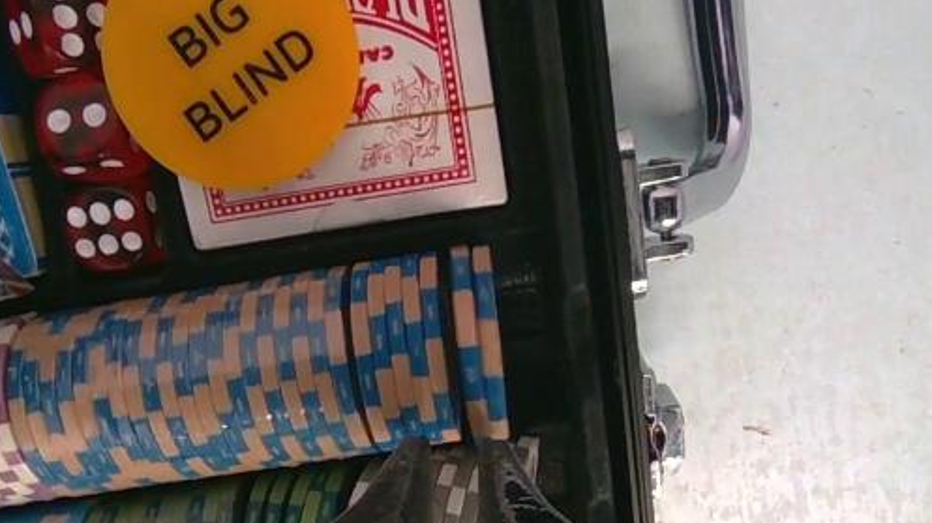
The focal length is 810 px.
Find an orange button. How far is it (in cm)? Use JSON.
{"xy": [227, 45], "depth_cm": 15.1}
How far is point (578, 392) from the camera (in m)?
0.162
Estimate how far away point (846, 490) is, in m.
0.211
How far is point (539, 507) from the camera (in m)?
0.106
